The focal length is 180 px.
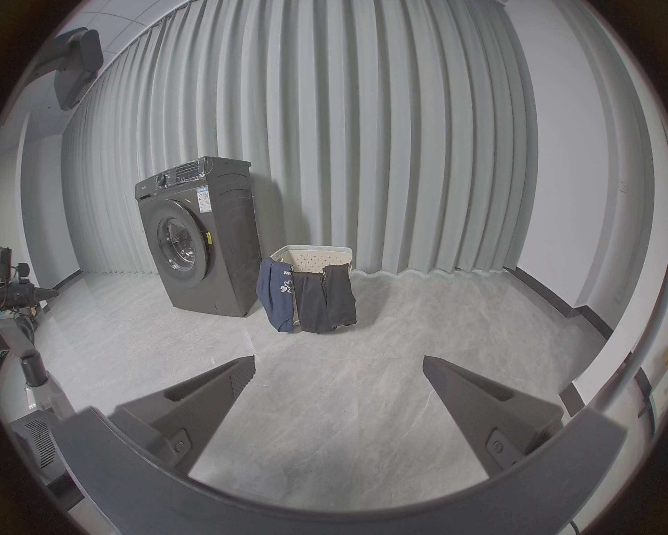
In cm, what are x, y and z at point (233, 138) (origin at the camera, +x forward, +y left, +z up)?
(98.1, 69.2, 88.6)

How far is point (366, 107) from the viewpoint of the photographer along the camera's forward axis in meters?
0.903

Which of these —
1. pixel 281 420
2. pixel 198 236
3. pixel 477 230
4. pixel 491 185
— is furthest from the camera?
pixel 477 230

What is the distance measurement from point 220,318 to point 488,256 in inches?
81.37

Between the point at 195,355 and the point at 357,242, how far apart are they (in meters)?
1.218

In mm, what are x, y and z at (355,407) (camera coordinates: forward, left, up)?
(523, -70, -479)

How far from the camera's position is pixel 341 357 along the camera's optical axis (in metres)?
0.728

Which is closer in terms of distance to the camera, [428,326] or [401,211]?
[428,326]

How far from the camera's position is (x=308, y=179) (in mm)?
1122

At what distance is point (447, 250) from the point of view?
1288 mm

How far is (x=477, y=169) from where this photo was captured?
101.3cm

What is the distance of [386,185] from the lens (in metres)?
1.130

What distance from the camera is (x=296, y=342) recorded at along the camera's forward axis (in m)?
0.805

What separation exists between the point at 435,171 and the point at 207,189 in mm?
1314

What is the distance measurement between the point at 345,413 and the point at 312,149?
1.332m

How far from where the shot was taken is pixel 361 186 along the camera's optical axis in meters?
1.153

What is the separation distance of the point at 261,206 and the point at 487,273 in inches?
77.42

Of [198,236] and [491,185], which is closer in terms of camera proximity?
[198,236]

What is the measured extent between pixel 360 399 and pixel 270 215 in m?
1.217

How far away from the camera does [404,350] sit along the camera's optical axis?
2.426ft

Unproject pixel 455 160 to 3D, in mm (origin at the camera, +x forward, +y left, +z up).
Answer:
(1010, -847, 745)

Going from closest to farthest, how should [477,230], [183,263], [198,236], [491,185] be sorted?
[198,236]
[183,263]
[491,185]
[477,230]
